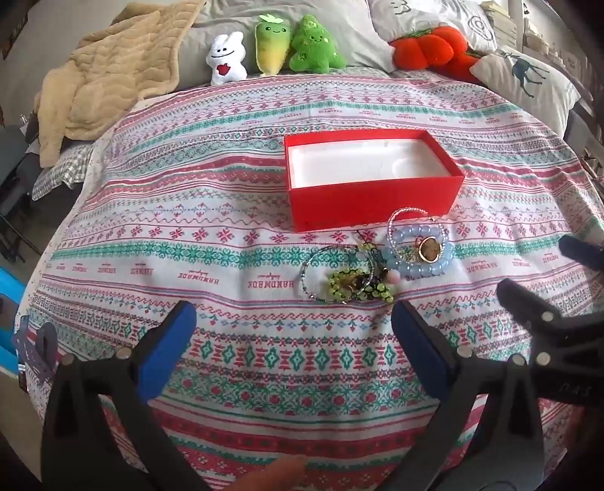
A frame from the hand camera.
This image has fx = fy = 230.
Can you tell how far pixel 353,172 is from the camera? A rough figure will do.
22 centimetres

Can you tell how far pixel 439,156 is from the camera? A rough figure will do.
21 centimetres

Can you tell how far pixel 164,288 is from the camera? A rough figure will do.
20 centimetres

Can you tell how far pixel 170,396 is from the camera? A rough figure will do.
13 centimetres

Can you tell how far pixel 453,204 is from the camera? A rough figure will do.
23 centimetres

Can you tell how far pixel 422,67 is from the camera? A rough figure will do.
55 centimetres

